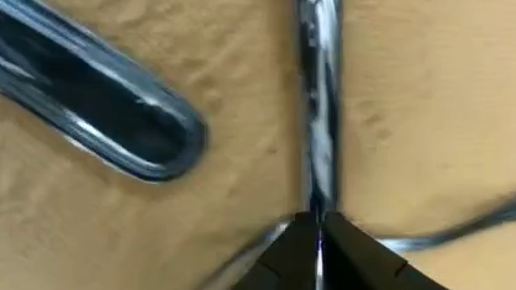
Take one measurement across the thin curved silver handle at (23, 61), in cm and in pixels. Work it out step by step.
Real size: about 1.7 cm
Edges: (3, 93), (56, 13)
Size in the image = sqrt((56 - 3)^2 + (93 - 13)^2) = 96 px
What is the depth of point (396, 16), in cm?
9.9
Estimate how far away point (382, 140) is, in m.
0.11
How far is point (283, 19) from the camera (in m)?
0.09
